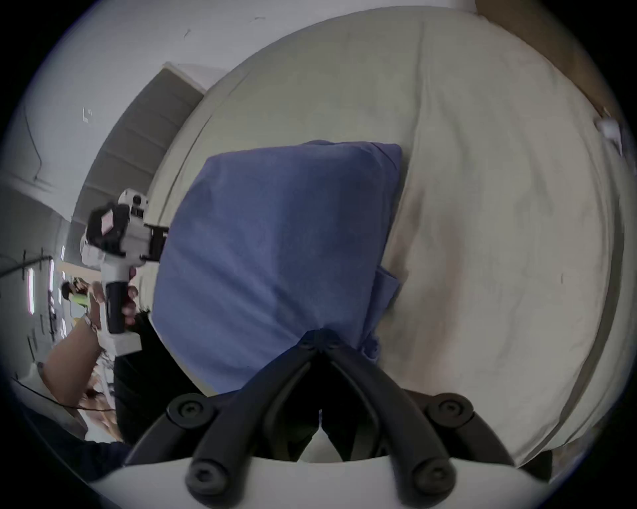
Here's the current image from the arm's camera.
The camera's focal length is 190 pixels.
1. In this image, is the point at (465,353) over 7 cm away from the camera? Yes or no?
Yes.
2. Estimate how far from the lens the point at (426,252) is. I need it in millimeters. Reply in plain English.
From where the picture was taken, the point at (426,252) is about 114 mm away.
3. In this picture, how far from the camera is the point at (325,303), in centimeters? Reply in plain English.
The depth of the point at (325,303) is 11.9 cm.
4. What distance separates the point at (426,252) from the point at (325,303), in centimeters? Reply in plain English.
As the crow flies, the point at (426,252) to the point at (325,303) is 7.6 cm.
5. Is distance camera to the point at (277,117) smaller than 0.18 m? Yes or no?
No.
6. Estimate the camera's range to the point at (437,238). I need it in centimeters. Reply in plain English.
Looking through the camera, the point at (437,238) is about 11.1 cm away.
